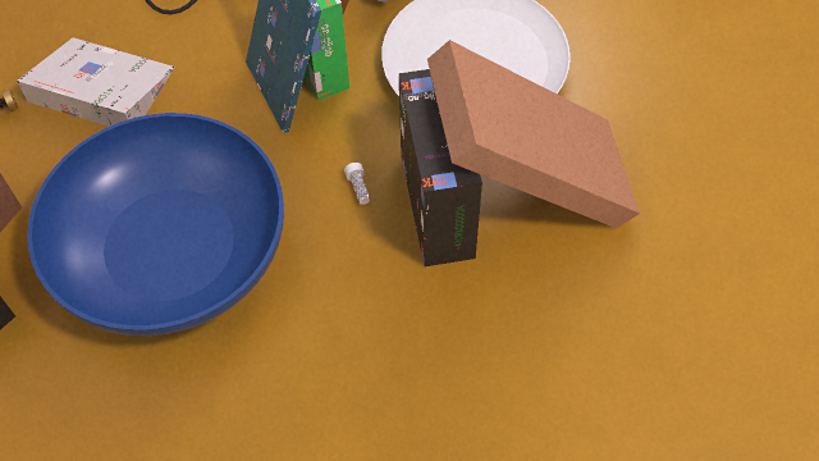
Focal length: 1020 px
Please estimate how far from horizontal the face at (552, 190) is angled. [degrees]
~90°

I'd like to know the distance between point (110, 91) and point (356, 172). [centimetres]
~27.5 cm

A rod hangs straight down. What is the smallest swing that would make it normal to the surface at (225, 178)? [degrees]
~29°

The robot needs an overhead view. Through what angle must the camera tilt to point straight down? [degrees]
~31°

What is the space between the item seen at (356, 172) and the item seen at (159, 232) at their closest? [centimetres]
~7.7 cm

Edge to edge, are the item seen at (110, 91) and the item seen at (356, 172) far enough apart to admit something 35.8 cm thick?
no

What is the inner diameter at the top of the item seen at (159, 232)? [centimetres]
~22.6 cm

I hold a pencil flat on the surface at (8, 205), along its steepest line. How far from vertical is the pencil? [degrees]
~0°

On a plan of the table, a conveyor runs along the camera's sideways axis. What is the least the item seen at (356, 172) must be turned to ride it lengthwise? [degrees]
~72°

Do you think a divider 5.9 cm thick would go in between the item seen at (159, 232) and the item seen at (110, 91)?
no

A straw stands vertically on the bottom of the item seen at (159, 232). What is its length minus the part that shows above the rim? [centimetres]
~5.3 cm

